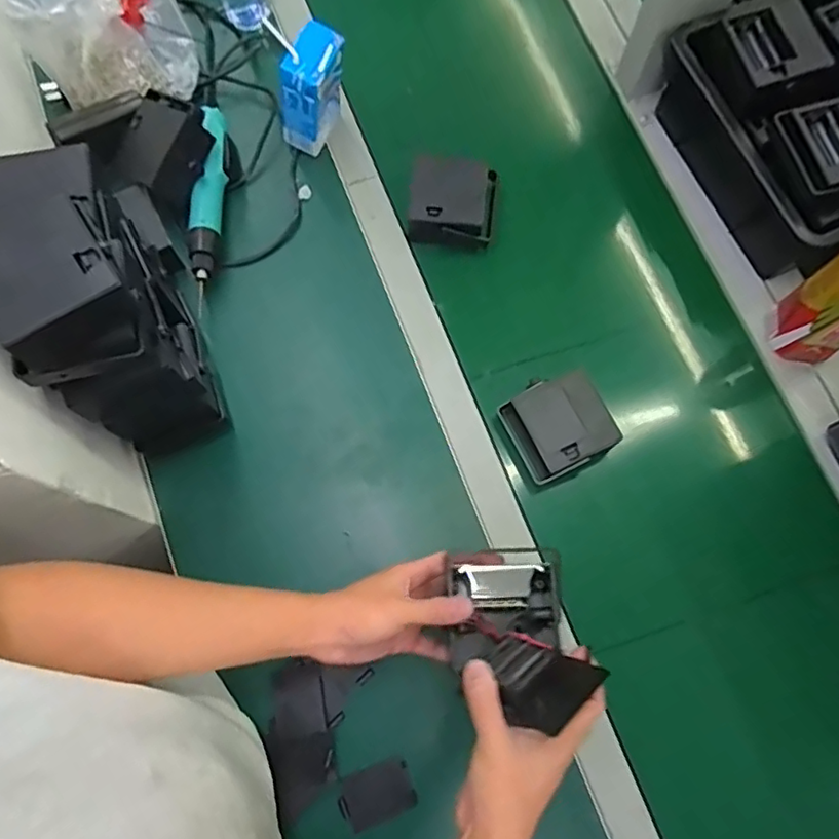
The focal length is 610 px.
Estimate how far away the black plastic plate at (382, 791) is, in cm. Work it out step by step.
Edge pixels: (339, 809), (410, 779)
Real size across the view ≈ 6.9 cm
Size in pixels = √((410 − 339)² + (809 − 779)²) = 77 px
Depth = focal length × real size / size in pixels = 610 × 6.9 / 77 = 54.7 cm
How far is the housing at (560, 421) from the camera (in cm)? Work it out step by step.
Edge pixels: (515, 449), (604, 402)
Real size across the view ≈ 9.9 cm
Size in pixels = √((604 − 515)² + (449 − 402)²) = 101 px
Depth = focal length × real size / size in pixels = 610 × 9.9 / 101 = 59.8 cm
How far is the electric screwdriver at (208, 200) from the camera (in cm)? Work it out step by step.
Edge pixels: (223, 117), (199, 319)
Real size across the view ≈ 21.9 cm
Size in pixels = √((223 − 199)² + (319 − 117)²) = 203 px
Depth = focal length × real size / size in pixels = 610 × 21.9 / 203 = 65.8 cm
